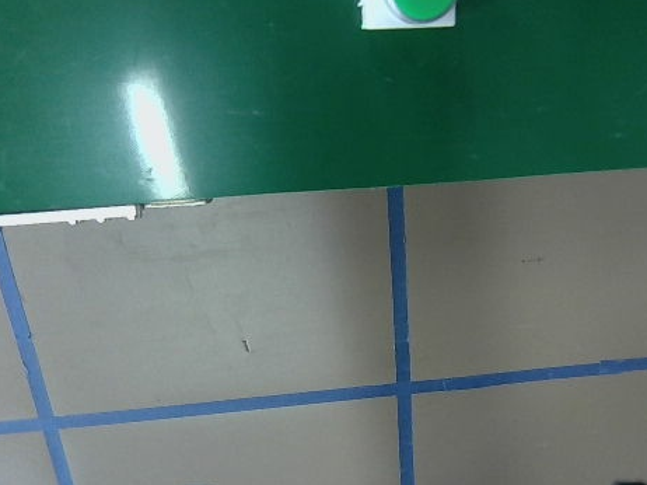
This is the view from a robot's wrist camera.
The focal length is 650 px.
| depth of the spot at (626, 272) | 42 cm. |
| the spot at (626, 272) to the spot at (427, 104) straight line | 21 cm. |
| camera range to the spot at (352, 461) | 46 cm. |
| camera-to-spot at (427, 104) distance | 31 cm. |
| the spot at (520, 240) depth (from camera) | 41 cm. |
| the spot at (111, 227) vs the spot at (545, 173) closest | The spot at (545, 173). |
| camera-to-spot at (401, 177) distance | 32 cm. |
